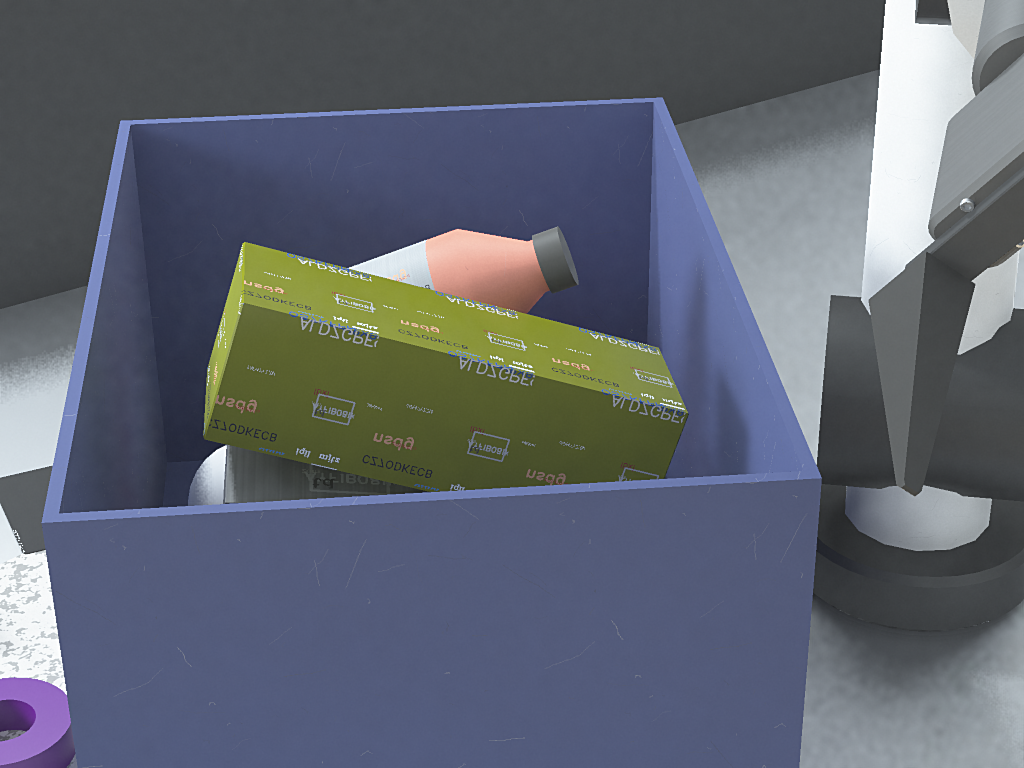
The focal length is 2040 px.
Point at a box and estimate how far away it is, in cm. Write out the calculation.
Position in the image: (429, 384)
Edge pixels: (216, 338), (672, 454)
Size in the image = sqrt((672 - 216)^2 + (454 - 338)^2) = 471 px
Actual size: about 20.8 cm
Depth = focal length * actual size / size in the image = 2040 * 20.8 / 471 = 90.1 cm
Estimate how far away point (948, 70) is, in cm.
99.3
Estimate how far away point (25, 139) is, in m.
1.362
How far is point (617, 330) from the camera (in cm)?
120.7
